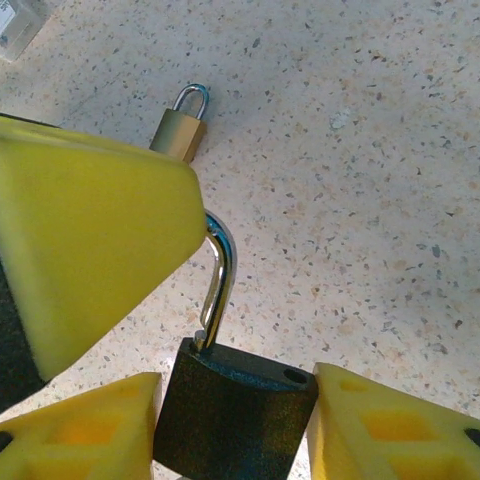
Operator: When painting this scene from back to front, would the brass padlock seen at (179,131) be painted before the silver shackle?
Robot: yes
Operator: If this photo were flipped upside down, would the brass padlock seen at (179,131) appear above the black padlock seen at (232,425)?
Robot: no
